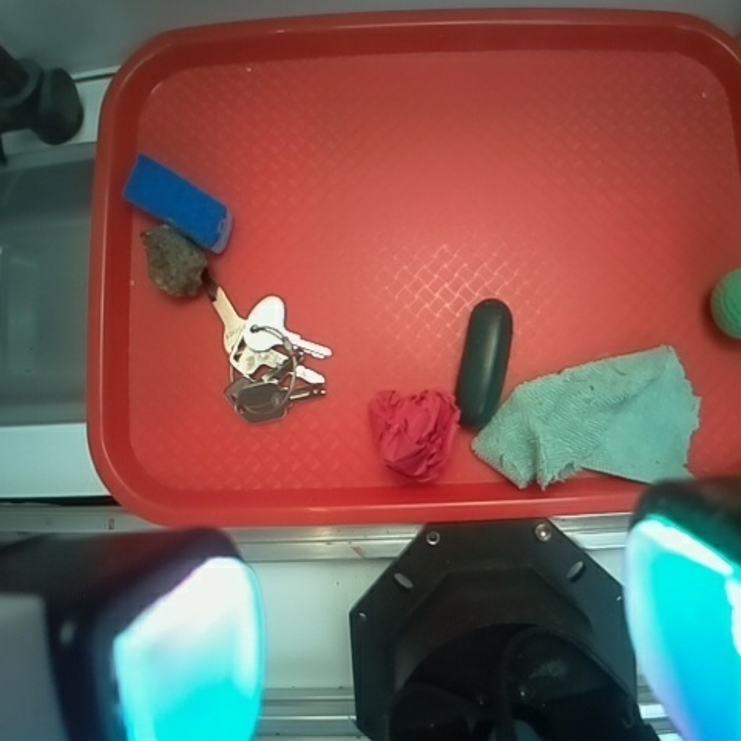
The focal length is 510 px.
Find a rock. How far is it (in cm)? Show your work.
Position in the image: (176, 260)
Opposite edges: (169, 226), (184, 297)
Size in the image = √((184 - 169)² + (297 - 226)²) = 73 px
True size ≈ 3.9 cm
Distance = focal length × true size / size in the image = 510 × 3.9 / 73 = 27.2 cm
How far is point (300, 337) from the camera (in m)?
0.289
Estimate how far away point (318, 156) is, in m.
0.300
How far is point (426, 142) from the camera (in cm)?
30.2
